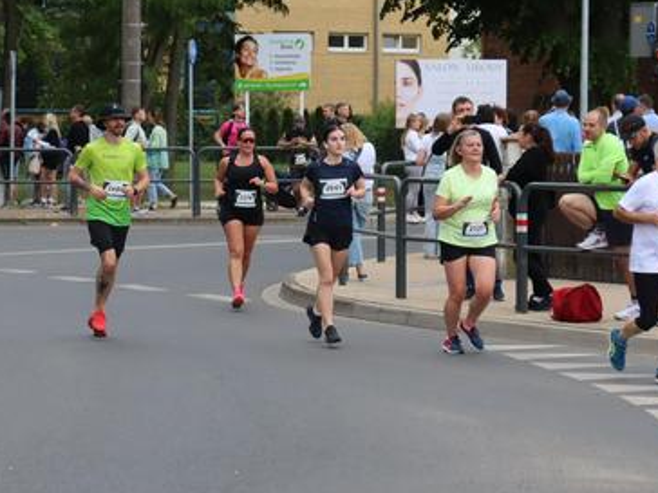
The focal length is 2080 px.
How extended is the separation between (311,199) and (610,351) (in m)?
3.42

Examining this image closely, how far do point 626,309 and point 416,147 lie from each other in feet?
41.9

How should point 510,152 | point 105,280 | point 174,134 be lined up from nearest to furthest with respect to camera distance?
point 105,280 < point 510,152 < point 174,134

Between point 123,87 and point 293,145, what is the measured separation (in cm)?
373

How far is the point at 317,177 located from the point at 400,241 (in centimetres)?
227

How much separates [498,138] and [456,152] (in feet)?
18.6

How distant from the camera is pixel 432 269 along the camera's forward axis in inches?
867

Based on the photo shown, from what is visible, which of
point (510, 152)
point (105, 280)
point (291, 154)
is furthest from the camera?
point (291, 154)

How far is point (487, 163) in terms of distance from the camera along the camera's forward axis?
59.4ft

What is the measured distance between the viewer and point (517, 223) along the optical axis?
17.5m

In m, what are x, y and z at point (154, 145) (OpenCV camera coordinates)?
(-2.80, -1.63, 33.56)

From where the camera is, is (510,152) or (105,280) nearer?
(105,280)

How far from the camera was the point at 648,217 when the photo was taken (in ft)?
43.0

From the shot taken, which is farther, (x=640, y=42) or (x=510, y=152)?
(x=640, y=42)

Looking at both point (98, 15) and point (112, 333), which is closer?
point (112, 333)

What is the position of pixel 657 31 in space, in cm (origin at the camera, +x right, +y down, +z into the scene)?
(536, -352, 3390)

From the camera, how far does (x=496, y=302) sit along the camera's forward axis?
61.2 feet

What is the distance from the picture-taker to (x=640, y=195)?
13.1 m

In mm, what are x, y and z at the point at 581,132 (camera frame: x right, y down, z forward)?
(2815, -1272, 23181)

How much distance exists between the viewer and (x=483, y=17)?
47391 mm

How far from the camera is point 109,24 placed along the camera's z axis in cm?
4230

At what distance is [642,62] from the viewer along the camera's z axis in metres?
50.7

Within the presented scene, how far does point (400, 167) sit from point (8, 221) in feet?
27.6
